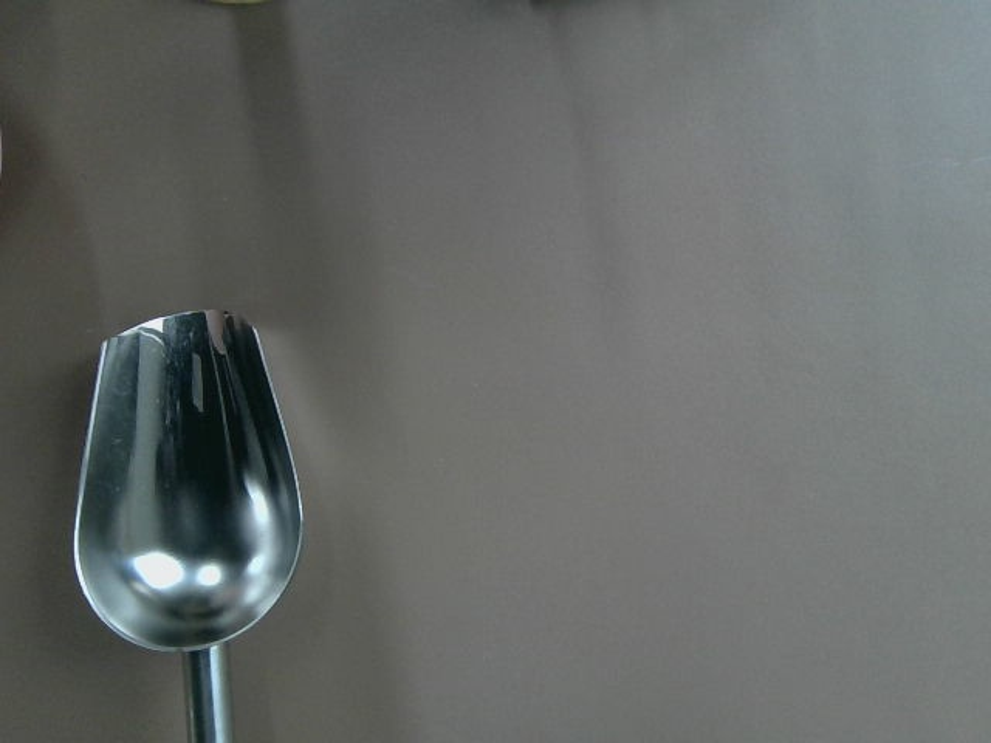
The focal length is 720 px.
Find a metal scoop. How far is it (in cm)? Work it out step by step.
Location: (188, 514)
Edges: (78, 511), (299, 538)
Span in pixels = √((299 − 78)² + (538 − 511)²) = 223 px
Physical span ≈ 9.7 cm
Distance from the camera = focal length × physical span ÷ span in pixels = 720 × 9.7 ÷ 223 = 31.3 cm
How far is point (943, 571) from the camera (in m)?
0.359
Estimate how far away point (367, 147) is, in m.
0.344
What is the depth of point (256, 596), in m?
0.317
